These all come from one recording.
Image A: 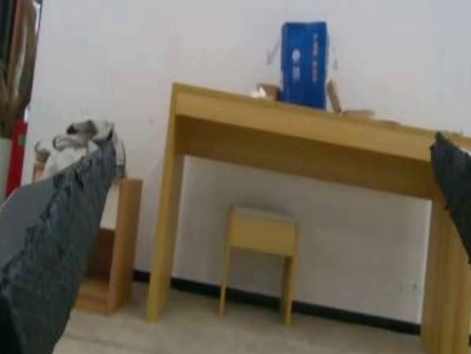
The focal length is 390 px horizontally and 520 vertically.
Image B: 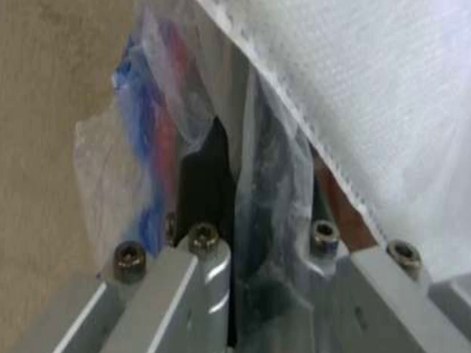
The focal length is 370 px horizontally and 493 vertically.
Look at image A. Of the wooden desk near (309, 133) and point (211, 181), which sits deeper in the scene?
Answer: Point (211, 181) sits farther back.
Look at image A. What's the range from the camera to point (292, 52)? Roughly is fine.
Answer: Roughly 1.8 m.
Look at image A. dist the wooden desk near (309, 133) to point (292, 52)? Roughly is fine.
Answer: ~0.3 m
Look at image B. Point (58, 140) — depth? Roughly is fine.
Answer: Looks like 0.4 m.
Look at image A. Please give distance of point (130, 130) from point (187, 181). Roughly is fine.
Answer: Best guess: 0.4 m.
